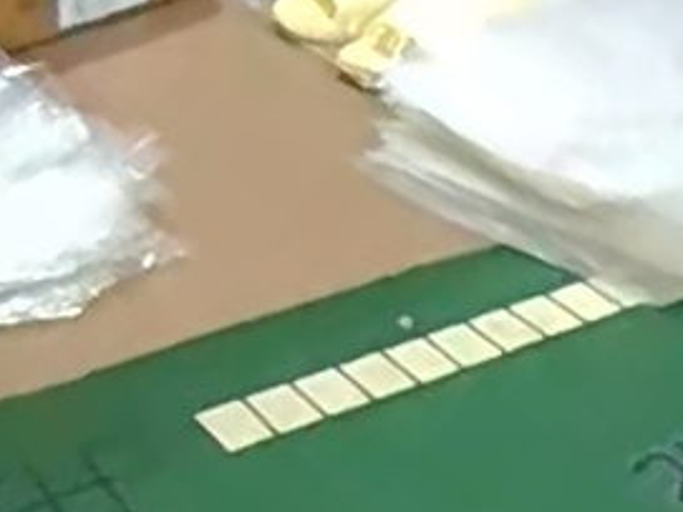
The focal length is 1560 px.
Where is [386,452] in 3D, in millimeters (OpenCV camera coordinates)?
(23, 101, 820)

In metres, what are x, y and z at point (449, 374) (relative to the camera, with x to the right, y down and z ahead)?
(0.061, 0.067, 0.896)

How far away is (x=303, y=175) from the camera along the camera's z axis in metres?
1.395

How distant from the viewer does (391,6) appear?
1.320m

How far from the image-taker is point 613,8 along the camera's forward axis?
133.4 cm

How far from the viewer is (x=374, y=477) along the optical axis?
80.0cm

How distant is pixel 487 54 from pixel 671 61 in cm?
15.8

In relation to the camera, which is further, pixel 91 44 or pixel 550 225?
pixel 91 44

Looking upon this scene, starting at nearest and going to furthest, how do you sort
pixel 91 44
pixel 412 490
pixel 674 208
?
pixel 412 490 < pixel 674 208 < pixel 91 44

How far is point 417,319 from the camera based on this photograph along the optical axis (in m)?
0.938

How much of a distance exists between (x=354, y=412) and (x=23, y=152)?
1.100 ft

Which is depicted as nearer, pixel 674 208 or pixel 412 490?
pixel 412 490

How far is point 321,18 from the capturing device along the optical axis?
54.48 inches

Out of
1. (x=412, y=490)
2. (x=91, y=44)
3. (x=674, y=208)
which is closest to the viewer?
(x=412, y=490)

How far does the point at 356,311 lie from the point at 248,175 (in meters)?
0.457

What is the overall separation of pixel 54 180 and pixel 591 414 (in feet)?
1.267

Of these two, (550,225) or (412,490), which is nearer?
(412,490)

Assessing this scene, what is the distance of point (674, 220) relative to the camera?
0.976 meters

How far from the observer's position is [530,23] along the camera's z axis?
4.373 feet

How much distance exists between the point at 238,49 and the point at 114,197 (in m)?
0.430

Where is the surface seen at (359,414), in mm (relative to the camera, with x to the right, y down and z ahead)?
(9, 86, 857)

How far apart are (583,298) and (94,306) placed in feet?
0.990

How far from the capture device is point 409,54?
4.242ft
